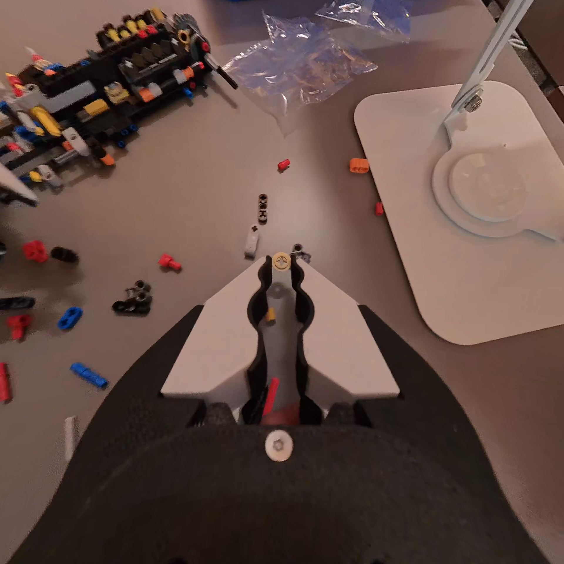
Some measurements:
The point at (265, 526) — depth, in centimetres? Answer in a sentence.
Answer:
The point at (265, 526) sits 3.9 cm from the camera.
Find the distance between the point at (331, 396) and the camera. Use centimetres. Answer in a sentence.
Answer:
From the viewpoint of this photo, the point at (331, 396) is 6.8 cm away.
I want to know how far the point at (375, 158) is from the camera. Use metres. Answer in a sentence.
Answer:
In camera coordinates, the point at (375, 158) has a depth of 0.201 m.
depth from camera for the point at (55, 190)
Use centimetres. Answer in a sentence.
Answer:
The z-distance from the camera to the point at (55, 190) is 18.4 cm.
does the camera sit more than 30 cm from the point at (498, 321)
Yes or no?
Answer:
no
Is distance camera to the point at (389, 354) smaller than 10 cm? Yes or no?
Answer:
yes
